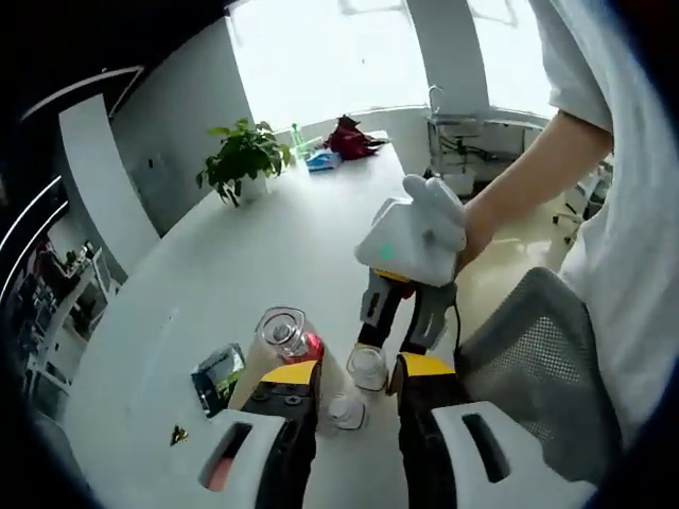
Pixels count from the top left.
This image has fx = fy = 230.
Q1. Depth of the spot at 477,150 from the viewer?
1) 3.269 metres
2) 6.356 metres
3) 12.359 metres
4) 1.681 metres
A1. 4) 1.681 metres

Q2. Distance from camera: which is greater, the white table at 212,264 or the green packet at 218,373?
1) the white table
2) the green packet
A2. 1) the white table

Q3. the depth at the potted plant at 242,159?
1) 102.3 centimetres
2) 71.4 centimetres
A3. 2) 71.4 centimetres

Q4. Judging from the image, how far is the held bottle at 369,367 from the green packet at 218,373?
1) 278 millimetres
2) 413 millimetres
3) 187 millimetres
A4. 1) 278 millimetres

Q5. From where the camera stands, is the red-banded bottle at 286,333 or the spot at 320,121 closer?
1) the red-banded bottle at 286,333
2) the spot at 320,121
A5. 1) the red-banded bottle at 286,333

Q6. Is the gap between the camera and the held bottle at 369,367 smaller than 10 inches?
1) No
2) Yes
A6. 2) Yes

